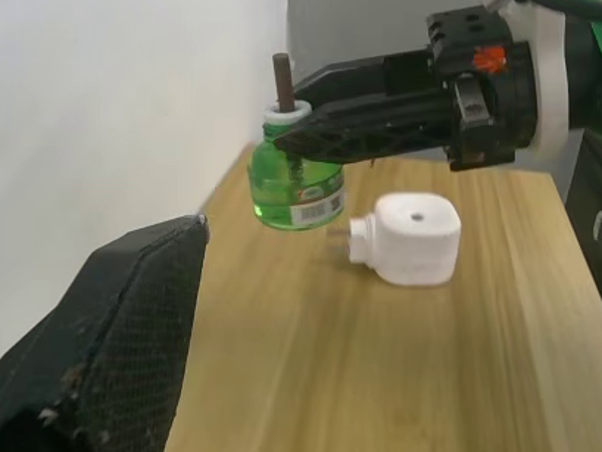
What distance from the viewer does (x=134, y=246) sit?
0.273 feet

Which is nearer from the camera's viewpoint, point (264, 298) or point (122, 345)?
point (122, 345)

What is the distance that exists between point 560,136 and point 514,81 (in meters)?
0.029

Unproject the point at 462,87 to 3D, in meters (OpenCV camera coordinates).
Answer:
(0.062, -0.054, 0.220)

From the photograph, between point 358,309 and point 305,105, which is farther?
point 358,309

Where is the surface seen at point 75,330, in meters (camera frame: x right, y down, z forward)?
(-0.025, 0.011, 0.068)

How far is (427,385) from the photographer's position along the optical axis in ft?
1.055

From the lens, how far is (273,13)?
2.100ft

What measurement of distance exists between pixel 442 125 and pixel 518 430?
0.556 ft

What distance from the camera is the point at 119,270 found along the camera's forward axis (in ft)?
0.252

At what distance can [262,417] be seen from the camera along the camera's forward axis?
1.001 feet

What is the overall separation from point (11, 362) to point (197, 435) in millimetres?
247

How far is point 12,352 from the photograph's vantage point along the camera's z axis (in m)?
0.068

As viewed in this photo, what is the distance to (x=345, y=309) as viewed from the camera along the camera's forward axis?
373 millimetres

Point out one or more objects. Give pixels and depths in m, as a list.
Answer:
- mosquito repellent heater (404, 237): 0.370 m

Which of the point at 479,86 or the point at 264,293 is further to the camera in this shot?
the point at 264,293

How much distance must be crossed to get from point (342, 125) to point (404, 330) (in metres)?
0.169

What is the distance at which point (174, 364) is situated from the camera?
0.290 ft
